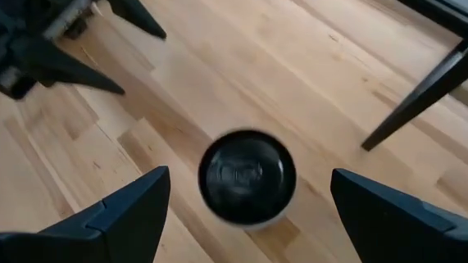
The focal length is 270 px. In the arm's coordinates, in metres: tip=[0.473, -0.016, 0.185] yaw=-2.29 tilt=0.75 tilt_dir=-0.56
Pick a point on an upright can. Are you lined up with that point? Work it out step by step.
Upright can: pixel (247, 179)
Spot straight below the gripper: (261, 191)
Offset right in the image ≈ -0.008 m
Offset up in the image ≈ 0.008 m
Image right, in the arm's axes = (cos(yaw), sin(yaw)) = (cos(-2.29), sin(-2.29)) = (-0.659, -0.752)
Image up, in the arm's axes = (-sin(yaw), cos(yaw)) = (0.752, -0.659)
Move = offset right · image right + offset up · image up = -0.008 · (-0.659, -0.752) + 0.008 · (0.752, -0.659) = (0.011, 0.001) m
Goal = tip + move = (0.473, -0.016) + (0.011, 0.001) = (0.484, -0.015) m
Length of the move = √(0.011² + 0.001²) = 0.011 m
Lined up (within 0.02 m)? 0.011 < 0.02, so yes
